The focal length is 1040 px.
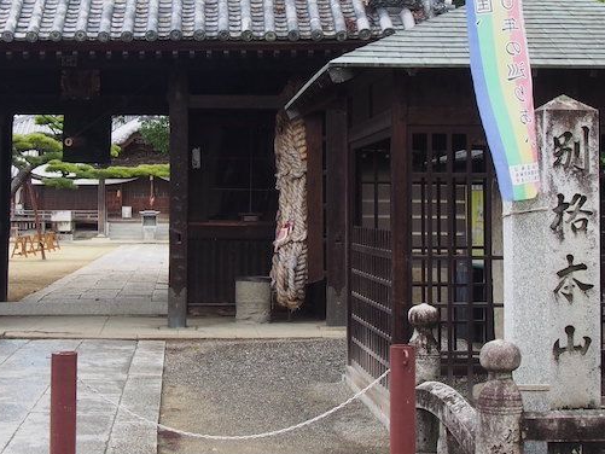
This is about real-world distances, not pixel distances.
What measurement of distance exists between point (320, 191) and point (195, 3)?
2935 mm

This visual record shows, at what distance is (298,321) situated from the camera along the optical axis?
1426 cm

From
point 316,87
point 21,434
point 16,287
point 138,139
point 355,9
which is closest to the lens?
point 21,434

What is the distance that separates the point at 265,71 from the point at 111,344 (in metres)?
4.15

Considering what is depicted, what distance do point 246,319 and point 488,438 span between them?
8688mm

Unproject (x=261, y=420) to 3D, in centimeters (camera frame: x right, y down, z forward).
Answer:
(-33, 155, 860)

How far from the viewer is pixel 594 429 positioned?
5583mm

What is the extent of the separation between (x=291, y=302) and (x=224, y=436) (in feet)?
20.3

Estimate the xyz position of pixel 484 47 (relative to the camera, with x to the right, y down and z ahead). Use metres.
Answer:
(1.15, -1.13, 6.48)

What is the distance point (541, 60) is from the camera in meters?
7.62

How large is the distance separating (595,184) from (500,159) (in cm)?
72

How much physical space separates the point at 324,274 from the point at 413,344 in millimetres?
7171

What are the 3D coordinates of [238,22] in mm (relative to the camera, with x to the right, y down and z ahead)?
(-792, -2529, 12681)

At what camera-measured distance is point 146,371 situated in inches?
424

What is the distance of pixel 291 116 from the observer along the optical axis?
13.5 m

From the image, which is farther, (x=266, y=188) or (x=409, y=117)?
(x=266, y=188)

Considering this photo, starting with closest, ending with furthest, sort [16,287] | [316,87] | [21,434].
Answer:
[21,434]
[316,87]
[16,287]

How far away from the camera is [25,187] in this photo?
4022cm

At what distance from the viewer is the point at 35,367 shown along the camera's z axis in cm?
1093

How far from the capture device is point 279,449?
25.0ft

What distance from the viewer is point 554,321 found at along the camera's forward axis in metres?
6.65

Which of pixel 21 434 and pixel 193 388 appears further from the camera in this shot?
pixel 193 388

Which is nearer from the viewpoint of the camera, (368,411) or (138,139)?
(368,411)
